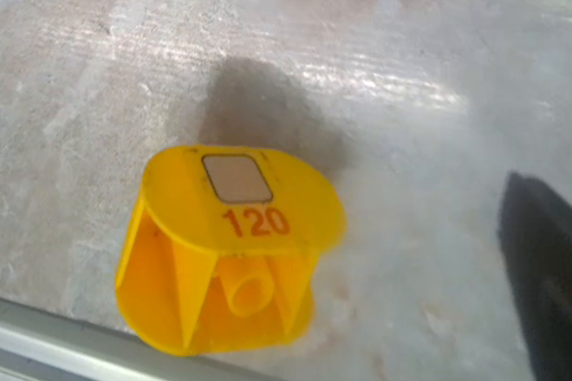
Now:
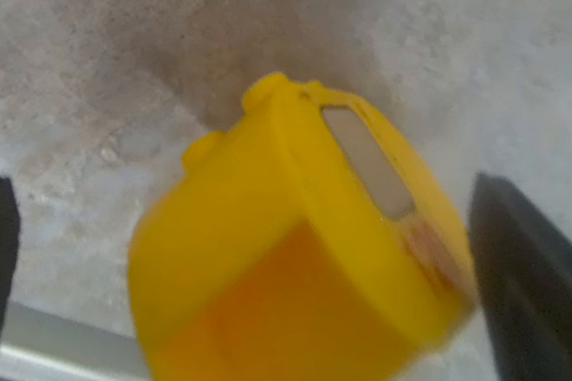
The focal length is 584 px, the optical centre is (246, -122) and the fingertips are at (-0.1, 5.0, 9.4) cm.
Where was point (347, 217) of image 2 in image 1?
[181, 208]
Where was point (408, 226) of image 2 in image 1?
[250, 206]
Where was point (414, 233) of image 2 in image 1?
[250, 209]
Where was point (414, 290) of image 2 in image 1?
[220, 233]
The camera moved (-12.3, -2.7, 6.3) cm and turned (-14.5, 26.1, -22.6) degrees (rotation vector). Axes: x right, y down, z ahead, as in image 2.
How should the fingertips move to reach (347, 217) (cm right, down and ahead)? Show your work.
In image 1: (181, 208)
Lens distortion: small
Without the rotation = (181, 208) rotated by (14.5, -26.1, 22.6) degrees = (-212, -26)
Disparity in x = -212 − 347 = -559 px
Pixels from centre = -212 − 246 = -458 px
Depth = (focal length × move right − pixels from centre × move ahead) / disparity = (584 × (-12.3) − (-458) × 6.3) / (-559) = (-7183.2 − (-2885.4)) / (-559) = -4297.8 / (-559) = 7.7 cm
Right of the camera ≈ 1.4 cm
Down from the camera ≈ 4.2 cm
Offset = (right, down, depth) − fingertips = (1.4, 4.2, 7.7) − (-0.1, 5.0, 9.4) = (1.5, -0.8, -1.7) cm
Would closing now pinch that exact spot? maybe
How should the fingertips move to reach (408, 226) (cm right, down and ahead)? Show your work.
In image 1: (250, 206)
Lens distortion: small
Without the rotation = (250, 206) rotated by (14.5, -26.1, 22.6) degrees = (-125, -11)
Disparity in x = -125 − 408 = -533 px
Pixels from centre = -125 − 246 = -371 px
Depth = (focal length × move right − pixels from centre × move ahead) / disparity = (584 × (-12.3) − (-371) × 6.3) / (-533) = (-7183.2 − (-2337.3)) / (-533) = -4845.9 / (-533) = 9.1 cm
Right of the camera ≈ 2.6 cm
Down from the camera ≈ 5.1 cm
Offset = (right, down, depth) − fingertips = (2.6, 5.1, 9.1) − (-0.1, 5.0, 9.4) = (2.7, 0.1, -0.3) cm
Would closing now pinch that exact spot? maybe
